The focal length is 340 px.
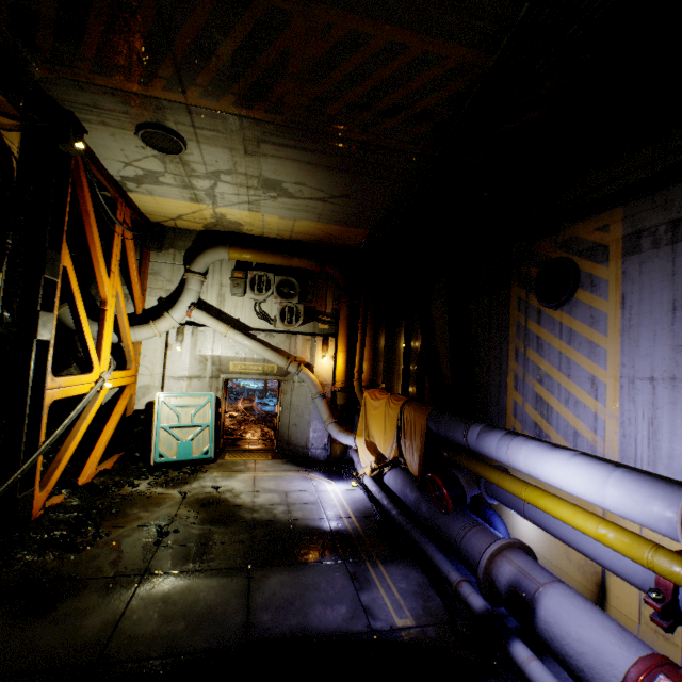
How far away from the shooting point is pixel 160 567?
5148 millimetres

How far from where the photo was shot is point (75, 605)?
4289mm

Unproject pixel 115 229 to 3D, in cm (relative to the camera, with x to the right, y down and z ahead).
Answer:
(-539, -266, 815)

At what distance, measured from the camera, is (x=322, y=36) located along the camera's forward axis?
4.11 m

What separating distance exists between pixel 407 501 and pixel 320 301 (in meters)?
6.94

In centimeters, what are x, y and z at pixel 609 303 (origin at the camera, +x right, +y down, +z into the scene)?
(367, -52, 468)

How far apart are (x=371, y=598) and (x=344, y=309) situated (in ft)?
26.4

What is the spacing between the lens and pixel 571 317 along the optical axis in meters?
5.23

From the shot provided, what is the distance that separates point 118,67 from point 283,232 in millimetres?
6081

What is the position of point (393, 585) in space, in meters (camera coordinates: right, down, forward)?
(0.79, 3.64, 5.08)

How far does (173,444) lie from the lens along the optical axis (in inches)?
377

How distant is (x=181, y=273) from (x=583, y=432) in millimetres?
10965

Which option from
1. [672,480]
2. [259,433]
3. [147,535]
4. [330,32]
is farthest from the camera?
[259,433]

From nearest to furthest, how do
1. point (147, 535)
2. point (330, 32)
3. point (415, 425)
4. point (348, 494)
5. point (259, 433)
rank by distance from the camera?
point (330, 32)
point (147, 535)
point (415, 425)
point (348, 494)
point (259, 433)

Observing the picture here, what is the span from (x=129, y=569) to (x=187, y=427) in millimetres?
5122

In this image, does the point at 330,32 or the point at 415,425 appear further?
the point at 415,425

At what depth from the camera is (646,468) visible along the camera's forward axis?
408 cm

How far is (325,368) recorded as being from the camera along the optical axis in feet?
37.2

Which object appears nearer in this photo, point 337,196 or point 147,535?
point 147,535

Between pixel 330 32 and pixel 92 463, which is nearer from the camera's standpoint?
pixel 330 32

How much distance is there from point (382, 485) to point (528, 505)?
453 centimetres

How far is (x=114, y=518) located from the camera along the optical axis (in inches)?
257

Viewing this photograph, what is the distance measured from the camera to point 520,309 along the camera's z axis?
6281 millimetres
